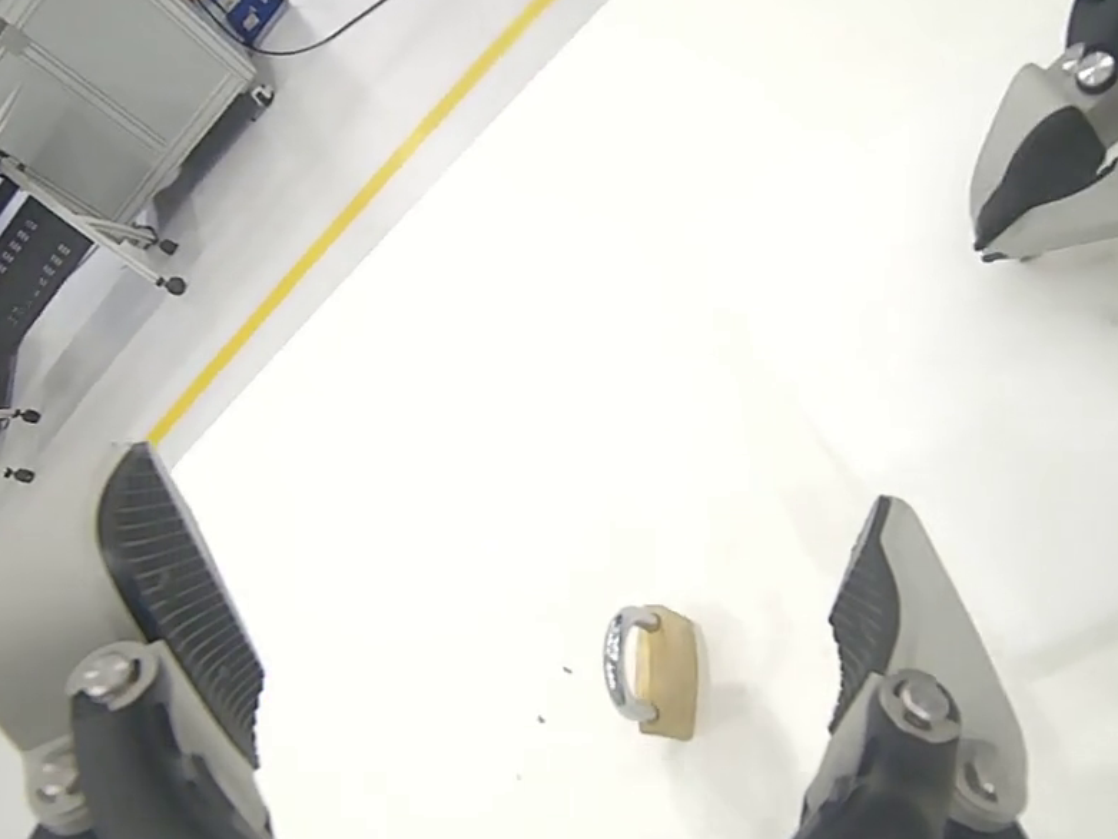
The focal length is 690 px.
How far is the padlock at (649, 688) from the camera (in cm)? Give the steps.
True size ~ 4.4 cm
Opposite edges: (647, 733), (655, 606)
Size in pixels = sqrt((655 - 647)**2 + (733 - 606)**2) = 127 px
Distance from the camera = focal length * true size / size in pixels = 690 * 4.4 / 127 = 23.9 cm
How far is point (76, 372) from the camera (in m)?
2.719
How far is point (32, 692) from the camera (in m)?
0.075
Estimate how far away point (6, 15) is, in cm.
218.4
